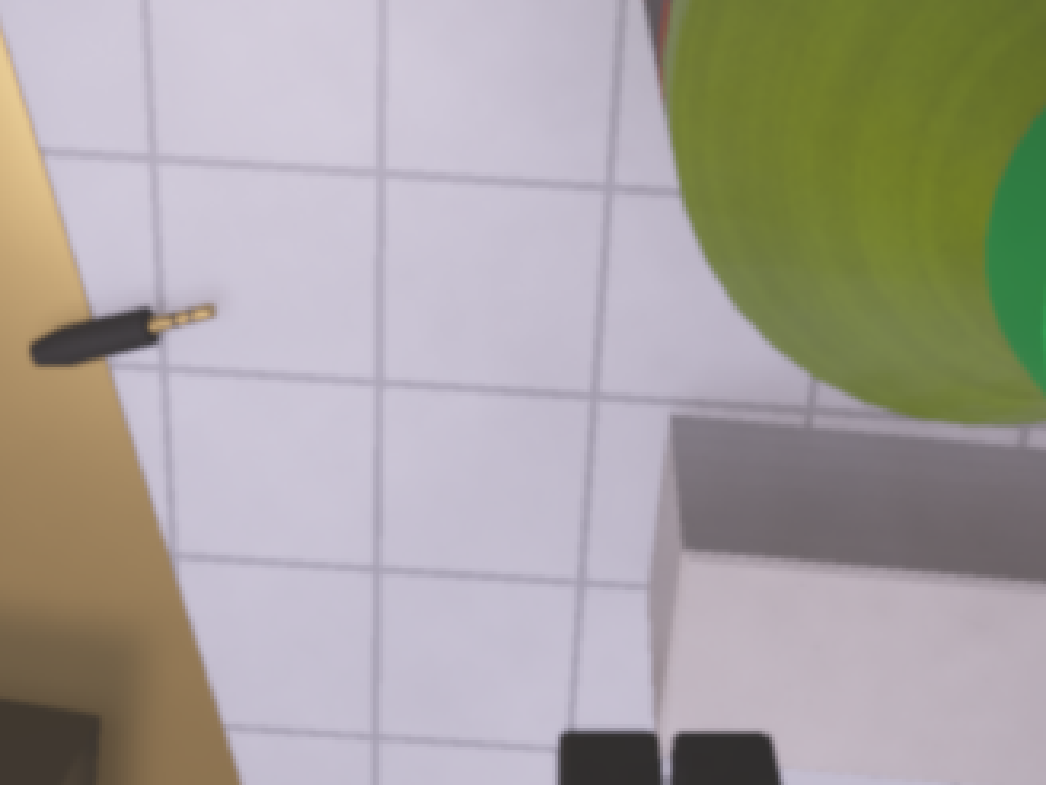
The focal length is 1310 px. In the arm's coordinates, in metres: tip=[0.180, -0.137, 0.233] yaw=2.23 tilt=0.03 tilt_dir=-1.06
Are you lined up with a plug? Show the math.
Plug: pixel (113, 336)
Where the gripper would land: (631, 212)
Offset right in the picture ≈ -0.104 m
Offset up in the picture ≈ -0.027 m
Picture right, in the arm's axes = (cos(yaw), sin(yaw)) = (cos(2.23), sin(2.23)) = (-0.612, 0.790)
Picture up, in the arm's axes = (-sin(yaw), cos(yaw)) = (-0.790, -0.612)
Move = offset right × picture right + offset up × picture up = -0.104 × (-0.612, 0.790) + (-0.027) × (-0.790, -0.612) = (0.085, -0.066) m
Goal = tip + move = (0.180, -0.137) + (0.085, -0.066) = (0.265, -0.203) m
Length of the move = √(0.085² + (-0.066)²) = 0.108 m
Lined up (within 0.02 m)? 0.108 ≥ 0.02, so no
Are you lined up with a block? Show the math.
Block: pixel (891, 604)
Where the gripper would land: (631, 212)
Offset right in the picture ≈ 0.047 m
Offset up in the picture ≈ -0.053 m
Picture right, in the arm's axes = (cos(yaw), sin(yaw)) = (cos(2.23), sin(2.23)) = (-0.612, 0.790)
Picture up, in the arm's axes = (-sin(yaw), cos(yaw)) = (-0.790, -0.612)
Move = offset right × picture right + offset up × picture up = 0.047 × (-0.612, 0.790) + (-0.053) × (-0.790, -0.612) = (0.013, 0.070) m
Goal = tip + move = (0.180, -0.137) + (0.013, 0.070) = (0.193, -0.067) m
Length of the move = √(0.013² + 0.070²) = 0.071 m
Lined up (within 0.02 m)? 0.071 ≥ 0.02, so no
